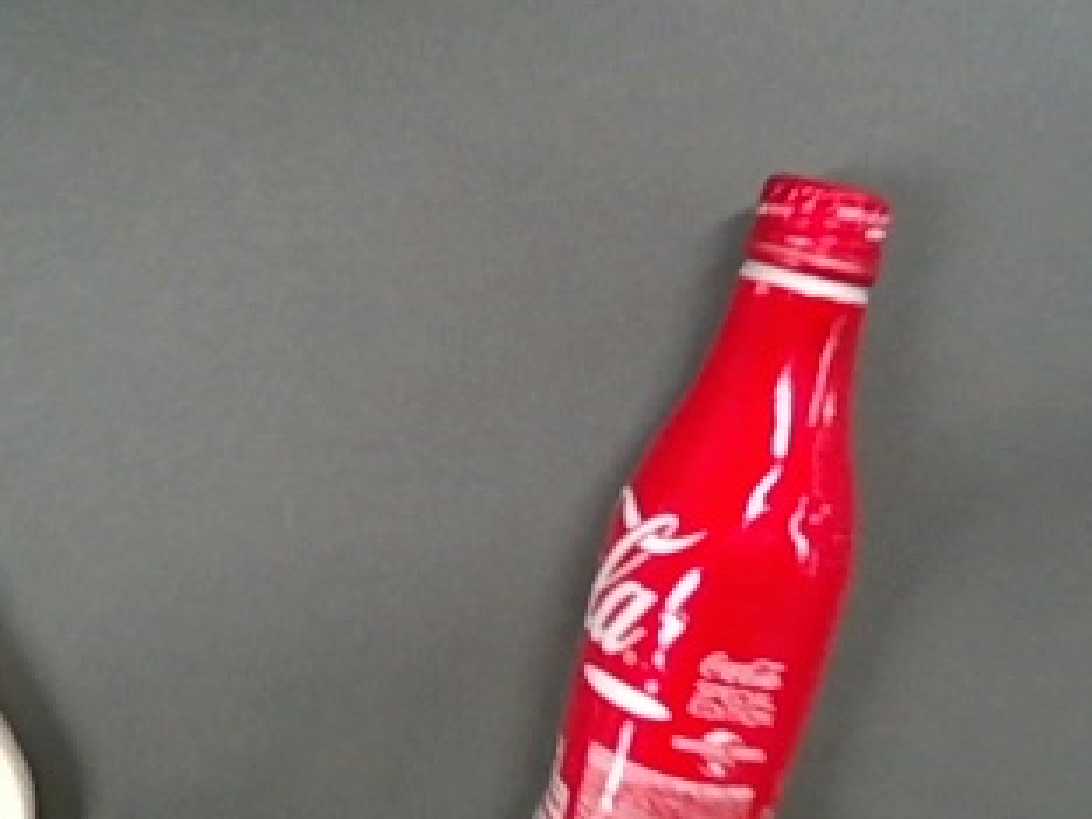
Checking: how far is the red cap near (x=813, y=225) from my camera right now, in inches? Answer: 11in
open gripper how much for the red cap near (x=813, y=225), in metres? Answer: 0.02m
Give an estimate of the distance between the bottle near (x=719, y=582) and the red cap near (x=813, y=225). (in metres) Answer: 0.07m
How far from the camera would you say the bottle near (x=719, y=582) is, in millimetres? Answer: 267mm
